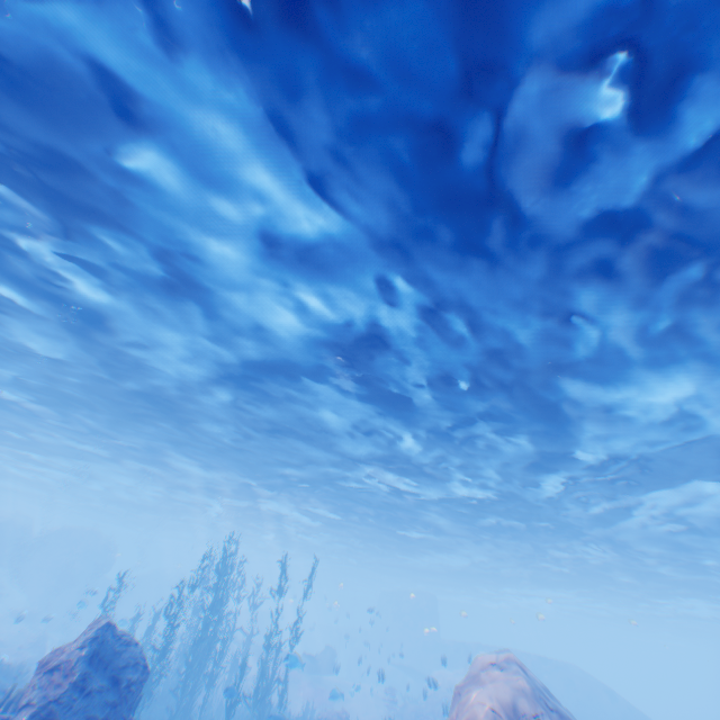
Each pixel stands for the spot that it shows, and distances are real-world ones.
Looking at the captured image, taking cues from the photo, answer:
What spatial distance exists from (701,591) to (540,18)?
42.9 m

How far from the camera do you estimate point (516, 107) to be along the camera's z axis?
599 centimetres

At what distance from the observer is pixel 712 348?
9.35m

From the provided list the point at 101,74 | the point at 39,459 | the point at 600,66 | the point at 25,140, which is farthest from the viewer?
the point at 39,459

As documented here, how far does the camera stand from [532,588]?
137ft

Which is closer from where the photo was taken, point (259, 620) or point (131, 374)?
point (131, 374)

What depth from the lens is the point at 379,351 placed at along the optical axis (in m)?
11.7

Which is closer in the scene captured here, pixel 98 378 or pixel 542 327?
pixel 542 327

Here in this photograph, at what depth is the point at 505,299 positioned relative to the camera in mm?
9203

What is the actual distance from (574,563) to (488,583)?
1796cm

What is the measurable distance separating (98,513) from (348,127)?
62574 millimetres

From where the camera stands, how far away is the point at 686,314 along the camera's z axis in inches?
341

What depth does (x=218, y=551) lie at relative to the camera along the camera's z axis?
63.4 meters

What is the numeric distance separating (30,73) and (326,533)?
122ft

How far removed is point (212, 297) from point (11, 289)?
7.52 meters

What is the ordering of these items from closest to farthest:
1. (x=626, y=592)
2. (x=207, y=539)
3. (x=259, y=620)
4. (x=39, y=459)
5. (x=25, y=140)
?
(x=25, y=140) → (x=39, y=459) → (x=626, y=592) → (x=259, y=620) → (x=207, y=539)

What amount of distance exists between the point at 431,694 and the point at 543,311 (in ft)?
100

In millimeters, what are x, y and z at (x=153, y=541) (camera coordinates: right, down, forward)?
(-38743, 34098, 67562)

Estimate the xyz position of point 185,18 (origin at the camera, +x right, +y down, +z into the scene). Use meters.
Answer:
(-2.81, -5.48, 5.78)

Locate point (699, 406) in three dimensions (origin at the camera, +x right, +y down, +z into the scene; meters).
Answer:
(10.63, 1.46, 11.28)

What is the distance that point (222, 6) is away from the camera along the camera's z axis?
559 centimetres

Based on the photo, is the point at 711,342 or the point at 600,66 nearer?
the point at 600,66

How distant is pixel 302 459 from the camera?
20641 millimetres
